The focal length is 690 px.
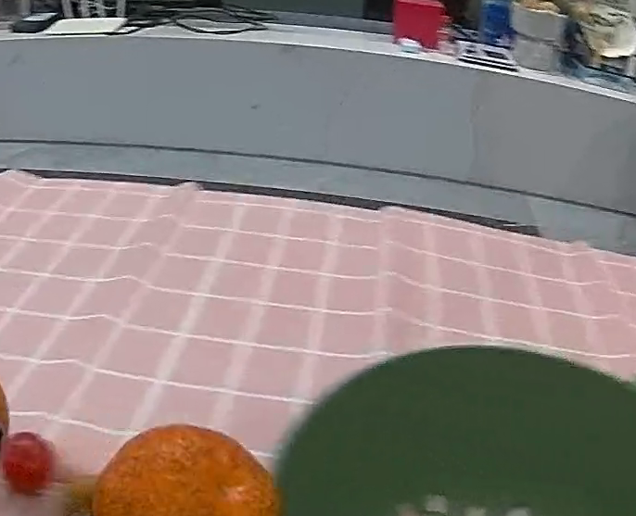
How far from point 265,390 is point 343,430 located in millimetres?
119

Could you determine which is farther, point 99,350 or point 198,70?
point 198,70

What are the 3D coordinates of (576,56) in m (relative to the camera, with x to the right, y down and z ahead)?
(0.706, -0.555, 1.734)

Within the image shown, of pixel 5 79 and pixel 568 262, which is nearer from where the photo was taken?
pixel 568 262

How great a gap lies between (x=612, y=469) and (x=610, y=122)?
1540 mm

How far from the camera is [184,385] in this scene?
36.7cm

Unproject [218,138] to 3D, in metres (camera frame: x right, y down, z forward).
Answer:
(-0.250, -0.313, 1.773)

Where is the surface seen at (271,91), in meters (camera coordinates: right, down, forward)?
(-0.106, -0.417, 1.695)

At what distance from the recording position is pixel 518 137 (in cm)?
167.9

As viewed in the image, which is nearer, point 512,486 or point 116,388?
point 512,486

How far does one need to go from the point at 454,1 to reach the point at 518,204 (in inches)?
23.24

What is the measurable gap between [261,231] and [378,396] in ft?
0.94

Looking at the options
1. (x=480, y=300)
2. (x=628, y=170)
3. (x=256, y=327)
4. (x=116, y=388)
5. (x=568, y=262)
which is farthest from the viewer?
(x=628, y=170)

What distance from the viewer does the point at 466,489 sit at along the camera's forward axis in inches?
11.76

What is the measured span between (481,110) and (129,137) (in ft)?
2.99

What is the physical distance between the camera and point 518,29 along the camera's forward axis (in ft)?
5.57

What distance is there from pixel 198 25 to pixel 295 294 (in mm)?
1482

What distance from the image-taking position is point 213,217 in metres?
0.55

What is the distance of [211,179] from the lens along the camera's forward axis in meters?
1.66

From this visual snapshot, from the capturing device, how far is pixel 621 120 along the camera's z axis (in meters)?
1.61

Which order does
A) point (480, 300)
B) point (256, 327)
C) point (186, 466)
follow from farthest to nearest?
point (480, 300) > point (256, 327) > point (186, 466)

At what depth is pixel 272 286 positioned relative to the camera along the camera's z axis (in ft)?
1.53

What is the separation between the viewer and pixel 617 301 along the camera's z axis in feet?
1.64
